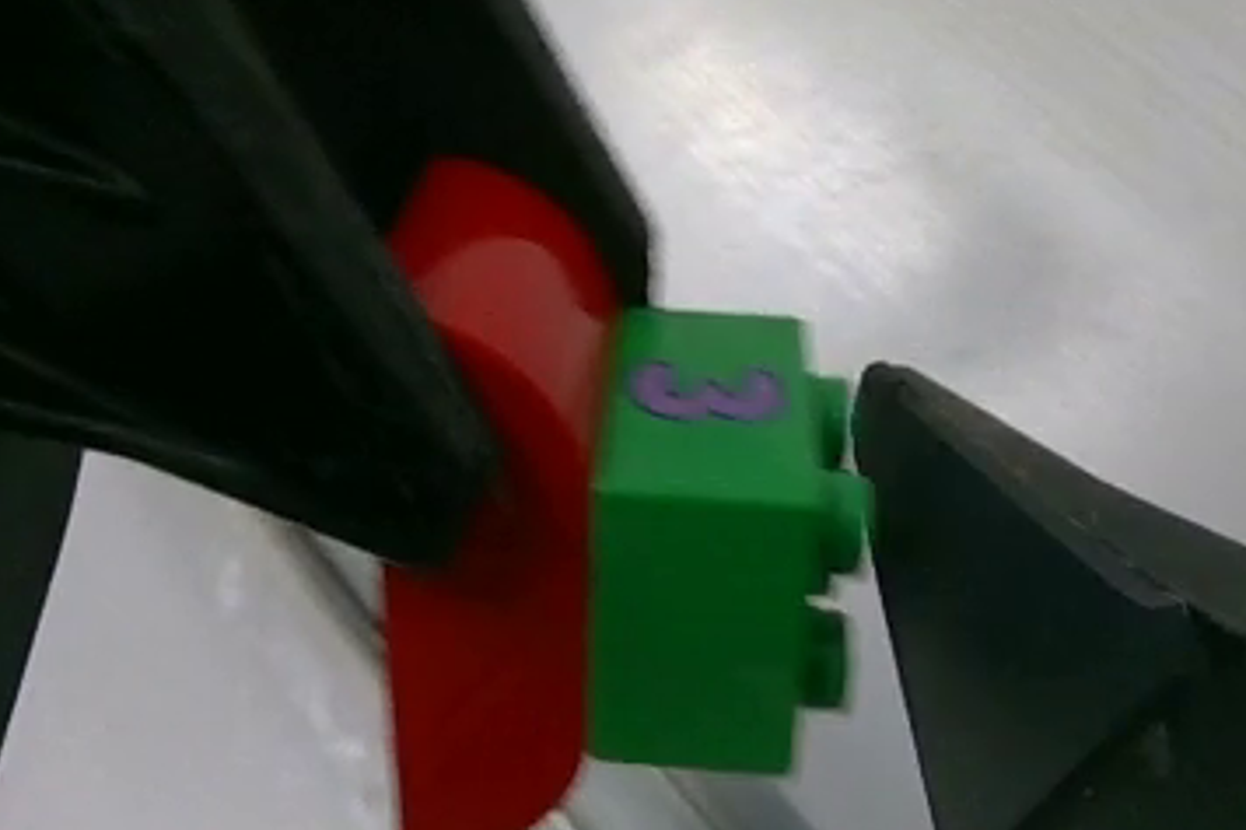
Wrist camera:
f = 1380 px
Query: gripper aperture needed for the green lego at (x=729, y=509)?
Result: 2.3 centimetres.
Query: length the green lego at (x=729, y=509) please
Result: 4.2 centimetres.
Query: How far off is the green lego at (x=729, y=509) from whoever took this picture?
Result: 11.2 centimetres.
